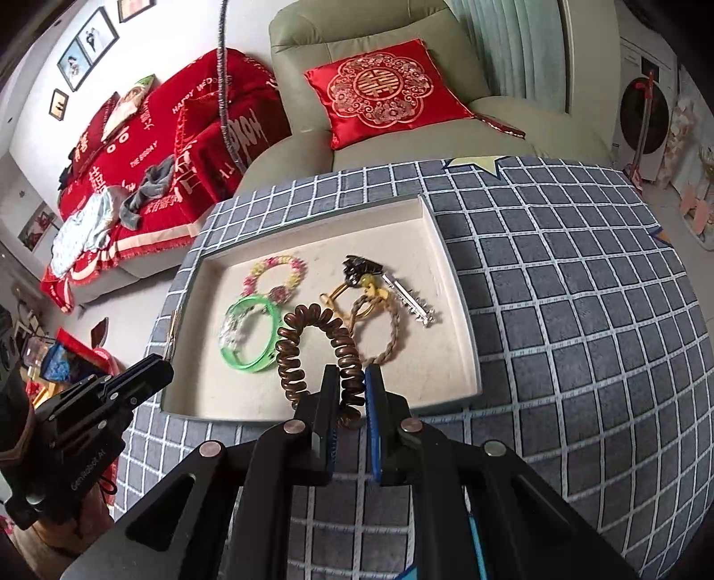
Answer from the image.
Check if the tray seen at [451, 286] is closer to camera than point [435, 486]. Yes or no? No.
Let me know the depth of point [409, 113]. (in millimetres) Approx. 606 millimetres.
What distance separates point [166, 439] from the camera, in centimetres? Approx. 24 centimetres.
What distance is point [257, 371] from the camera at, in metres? Approx. 0.25 metres.
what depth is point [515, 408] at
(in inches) Approx. 7 inches.
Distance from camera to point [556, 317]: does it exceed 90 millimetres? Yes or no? Yes.
